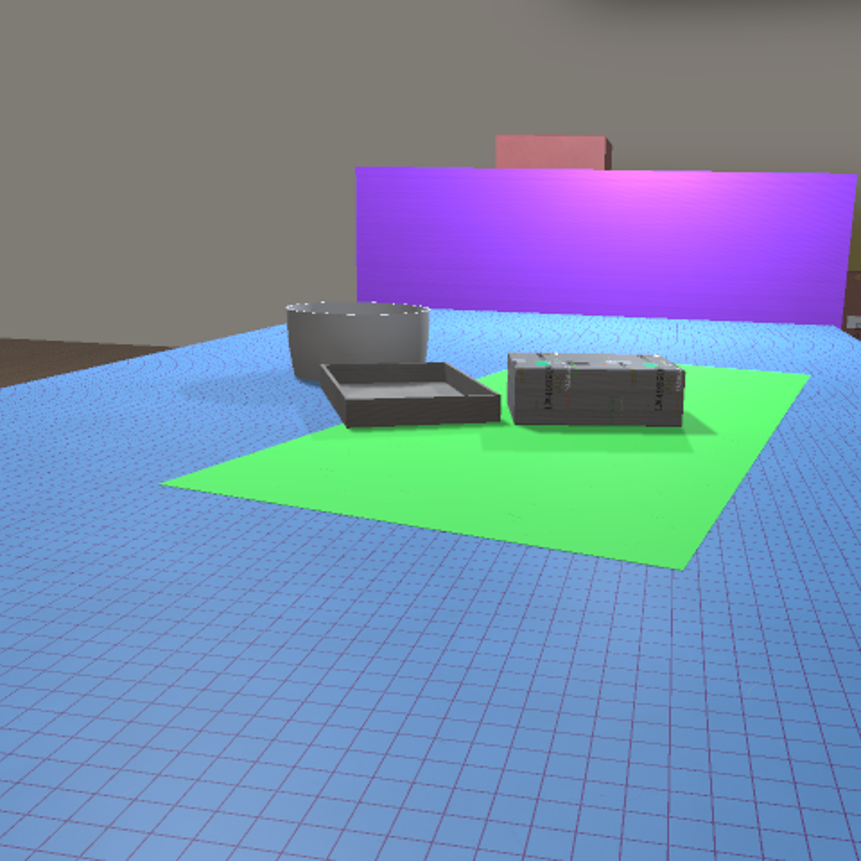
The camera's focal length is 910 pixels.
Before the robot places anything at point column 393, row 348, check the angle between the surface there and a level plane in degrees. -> About 85°.
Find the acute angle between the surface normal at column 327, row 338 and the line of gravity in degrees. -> About 87°.
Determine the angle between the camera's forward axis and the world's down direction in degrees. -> About 78°.
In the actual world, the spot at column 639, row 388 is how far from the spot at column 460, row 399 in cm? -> About 13.0 cm.
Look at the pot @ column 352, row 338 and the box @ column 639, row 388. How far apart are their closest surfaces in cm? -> About 12.9 cm.
